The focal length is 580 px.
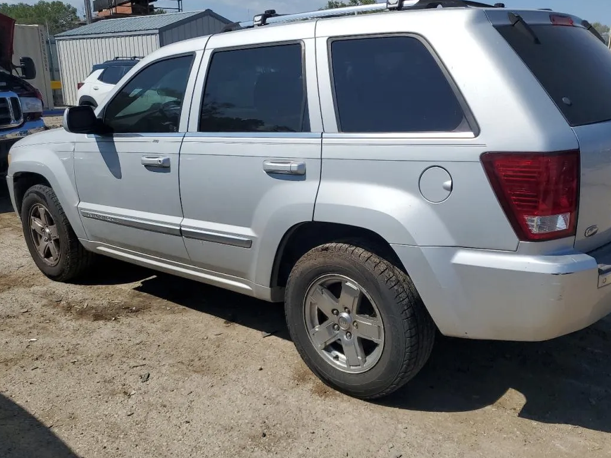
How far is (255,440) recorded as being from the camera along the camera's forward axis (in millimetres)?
2850

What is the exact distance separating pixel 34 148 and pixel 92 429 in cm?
272

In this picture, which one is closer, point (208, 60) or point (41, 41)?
point (208, 60)

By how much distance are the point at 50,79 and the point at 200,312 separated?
23.7 metres

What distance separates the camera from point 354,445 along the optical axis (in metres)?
2.78

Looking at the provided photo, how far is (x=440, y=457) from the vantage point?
268 centimetres

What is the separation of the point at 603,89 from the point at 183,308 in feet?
10.3

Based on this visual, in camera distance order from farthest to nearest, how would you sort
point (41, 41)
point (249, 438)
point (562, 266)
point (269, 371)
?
point (41, 41) → point (269, 371) → point (249, 438) → point (562, 266)

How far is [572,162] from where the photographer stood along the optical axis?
7.81ft

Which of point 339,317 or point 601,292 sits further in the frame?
point 339,317

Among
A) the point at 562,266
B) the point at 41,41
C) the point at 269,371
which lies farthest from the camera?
the point at 41,41

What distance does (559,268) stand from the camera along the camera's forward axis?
238 cm

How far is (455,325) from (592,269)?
25.1 inches

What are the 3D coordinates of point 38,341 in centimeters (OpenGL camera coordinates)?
(-178, -75, -395)

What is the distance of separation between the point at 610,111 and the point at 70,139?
11.9ft

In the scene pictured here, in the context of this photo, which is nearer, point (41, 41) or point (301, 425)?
point (301, 425)

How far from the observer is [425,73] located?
2.70 meters

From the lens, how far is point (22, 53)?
21192mm

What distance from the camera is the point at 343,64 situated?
2996mm

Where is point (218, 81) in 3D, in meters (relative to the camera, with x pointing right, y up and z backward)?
(-0.54, 0.91, -3.59)

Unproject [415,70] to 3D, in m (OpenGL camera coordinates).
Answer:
(0.52, 0.75, -2.74)

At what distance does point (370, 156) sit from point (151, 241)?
6.14ft

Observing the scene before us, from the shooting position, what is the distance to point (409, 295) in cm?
278
